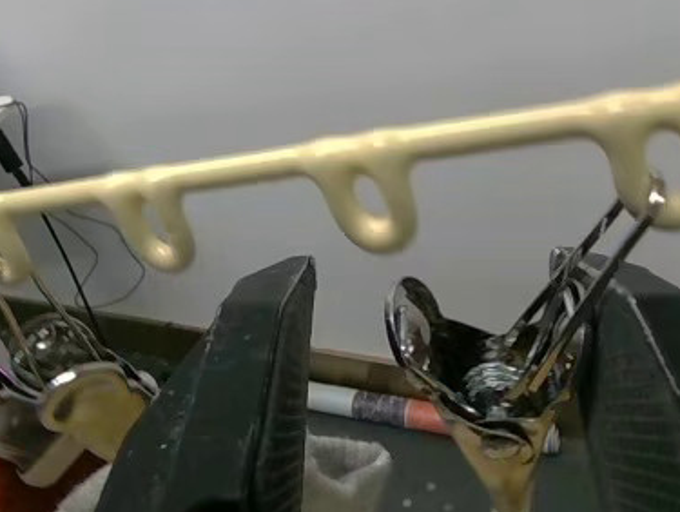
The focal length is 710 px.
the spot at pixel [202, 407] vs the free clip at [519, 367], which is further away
The free clip at [519, 367].
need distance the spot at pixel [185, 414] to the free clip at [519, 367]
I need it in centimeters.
About 4.4 centimeters.
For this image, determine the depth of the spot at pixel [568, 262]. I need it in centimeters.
About 9.3 centimeters.
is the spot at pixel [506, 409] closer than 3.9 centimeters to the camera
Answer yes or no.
No.
